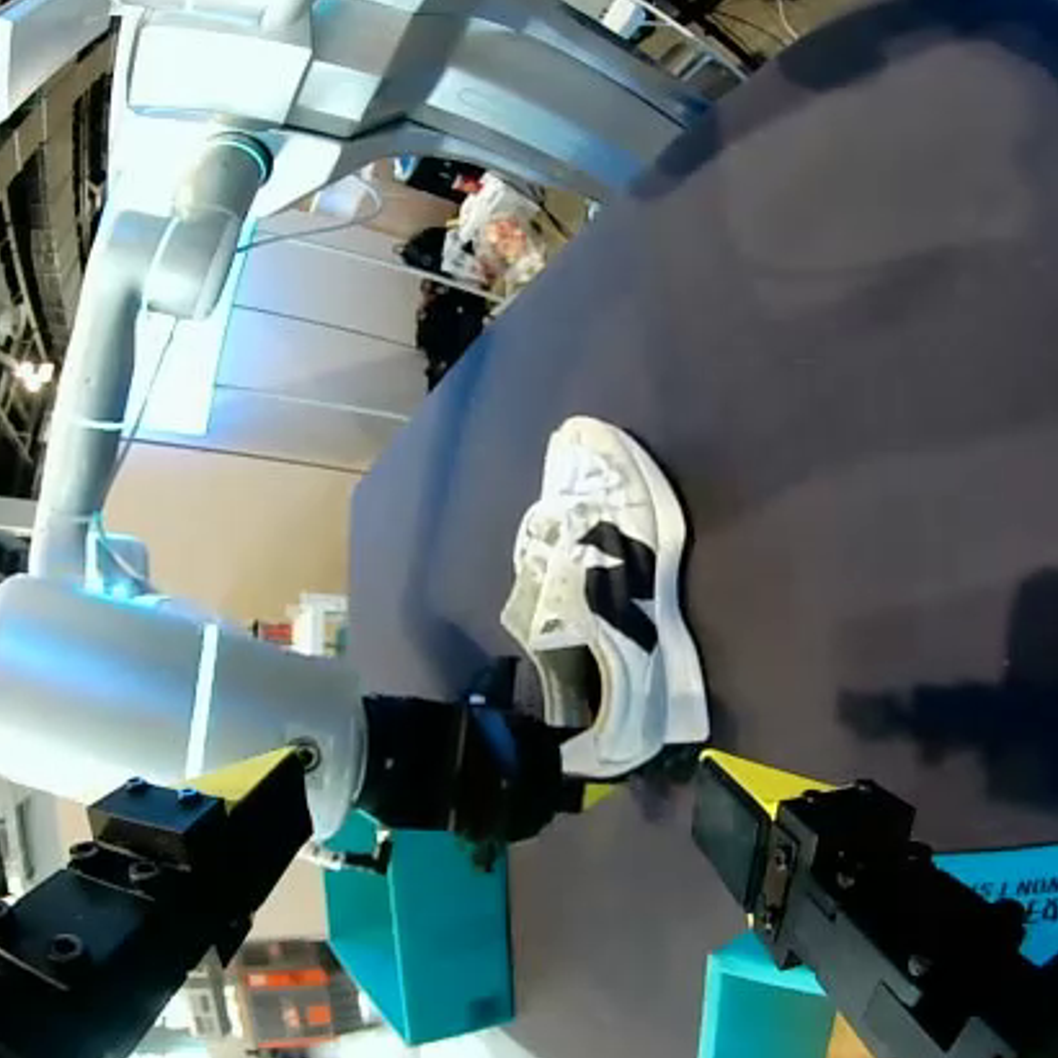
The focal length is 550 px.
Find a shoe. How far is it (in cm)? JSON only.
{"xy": [594, 612], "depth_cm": 35.8}
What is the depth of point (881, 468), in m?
0.27
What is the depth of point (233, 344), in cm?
230.0
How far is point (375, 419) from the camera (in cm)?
260.2
